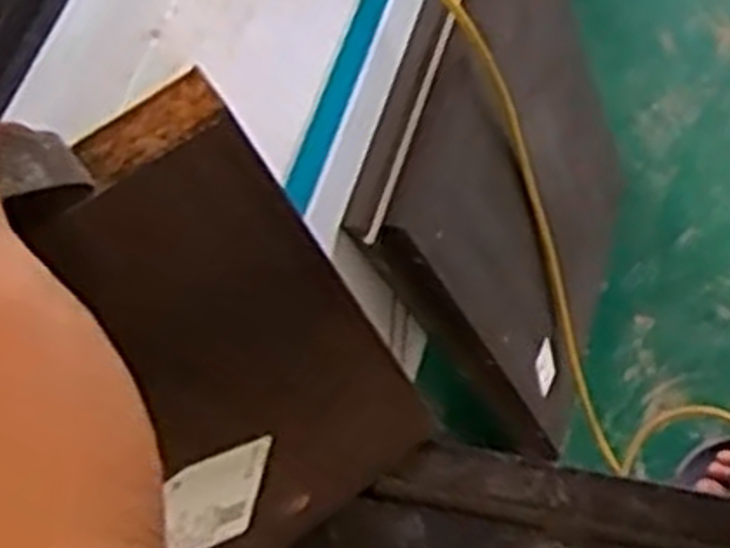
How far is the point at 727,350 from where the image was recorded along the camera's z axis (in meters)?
1.35

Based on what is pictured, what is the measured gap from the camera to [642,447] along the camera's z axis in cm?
132.0

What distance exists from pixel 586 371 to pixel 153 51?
0.84m

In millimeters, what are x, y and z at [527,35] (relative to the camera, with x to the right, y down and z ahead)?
(163, -238, 1089)

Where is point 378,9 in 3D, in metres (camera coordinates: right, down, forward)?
(0.011, -0.207, 0.868)

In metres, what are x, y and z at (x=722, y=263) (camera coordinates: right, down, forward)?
(0.466, -0.011, 1.400)

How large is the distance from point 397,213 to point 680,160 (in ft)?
2.32

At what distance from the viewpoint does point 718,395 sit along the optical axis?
1327 mm

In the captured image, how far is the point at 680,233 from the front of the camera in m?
1.43

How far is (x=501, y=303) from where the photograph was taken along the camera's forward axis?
111.1 centimetres

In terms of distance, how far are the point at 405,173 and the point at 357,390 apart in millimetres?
507

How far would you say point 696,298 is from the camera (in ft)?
4.54

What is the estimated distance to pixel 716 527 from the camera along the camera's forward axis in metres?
0.44

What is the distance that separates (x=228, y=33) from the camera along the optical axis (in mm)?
726

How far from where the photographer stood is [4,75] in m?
0.66
